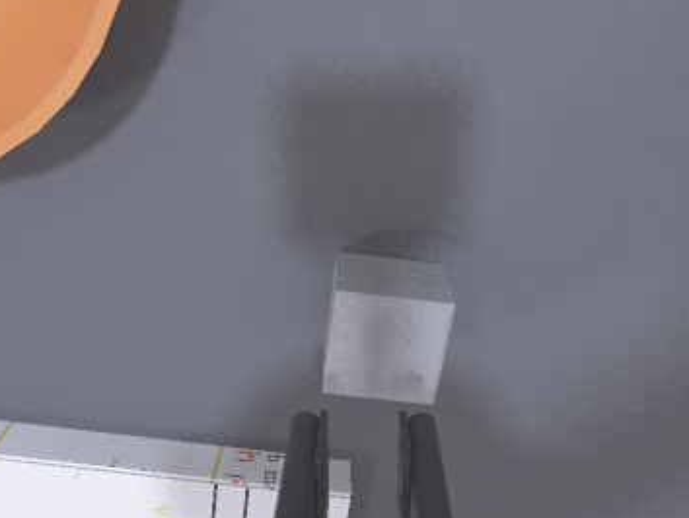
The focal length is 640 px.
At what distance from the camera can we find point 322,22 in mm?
148

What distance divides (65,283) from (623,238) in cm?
14.8

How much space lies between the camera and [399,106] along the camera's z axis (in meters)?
0.155

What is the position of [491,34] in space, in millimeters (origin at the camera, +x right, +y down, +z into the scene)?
(34, -51, 149)

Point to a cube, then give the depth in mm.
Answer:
(386,328), 146 mm

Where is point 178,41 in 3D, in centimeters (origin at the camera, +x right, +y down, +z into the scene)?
(-3.8, -4.9, 15.0)

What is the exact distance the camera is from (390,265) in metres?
0.162

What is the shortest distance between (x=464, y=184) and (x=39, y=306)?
117 mm

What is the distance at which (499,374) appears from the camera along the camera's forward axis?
0.182 meters

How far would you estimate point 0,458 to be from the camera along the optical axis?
0.572 feet

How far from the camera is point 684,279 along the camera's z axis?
0.562 ft

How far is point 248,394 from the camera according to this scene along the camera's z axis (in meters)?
0.184

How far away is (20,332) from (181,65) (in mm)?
87

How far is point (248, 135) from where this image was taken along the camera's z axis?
0.517 feet
